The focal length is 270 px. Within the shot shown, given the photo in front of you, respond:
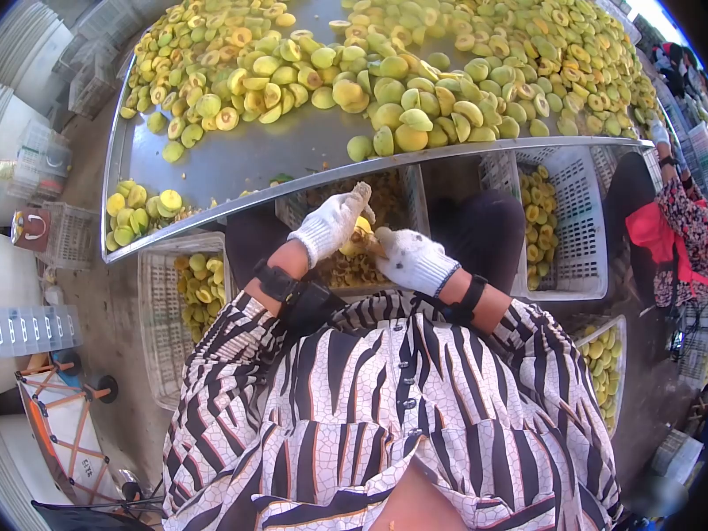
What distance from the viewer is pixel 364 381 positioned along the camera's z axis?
0.793 ft

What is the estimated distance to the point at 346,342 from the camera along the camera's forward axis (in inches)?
11.97

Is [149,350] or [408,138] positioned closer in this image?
[408,138]

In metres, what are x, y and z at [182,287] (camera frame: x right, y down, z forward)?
(-0.623, 0.079, 0.847)

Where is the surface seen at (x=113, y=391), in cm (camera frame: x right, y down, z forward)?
(-116.9, 62.6, 82.5)

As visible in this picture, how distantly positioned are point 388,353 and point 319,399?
112mm

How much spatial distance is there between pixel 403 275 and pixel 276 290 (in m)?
0.172

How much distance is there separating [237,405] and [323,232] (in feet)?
0.747

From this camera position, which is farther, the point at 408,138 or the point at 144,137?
the point at 144,137

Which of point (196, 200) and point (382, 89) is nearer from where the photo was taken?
point (382, 89)

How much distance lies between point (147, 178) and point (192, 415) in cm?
64.4

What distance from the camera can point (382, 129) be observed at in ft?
1.481

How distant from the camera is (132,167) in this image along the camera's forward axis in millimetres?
552

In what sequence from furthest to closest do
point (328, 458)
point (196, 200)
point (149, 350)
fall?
1. point (149, 350)
2. point (196, 200)
3. point (328, 458)

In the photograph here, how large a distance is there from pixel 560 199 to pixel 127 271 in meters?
1.837

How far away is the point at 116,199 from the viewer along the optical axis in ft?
1.536

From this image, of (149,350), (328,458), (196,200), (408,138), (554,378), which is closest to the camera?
(328,458)

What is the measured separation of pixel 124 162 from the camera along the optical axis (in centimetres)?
56.0

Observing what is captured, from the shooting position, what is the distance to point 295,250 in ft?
1.109

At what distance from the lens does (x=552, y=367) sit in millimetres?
255

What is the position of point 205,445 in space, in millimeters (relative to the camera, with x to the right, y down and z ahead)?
(-124, 155, 169)

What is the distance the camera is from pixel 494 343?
334mm

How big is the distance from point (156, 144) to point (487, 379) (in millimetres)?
876
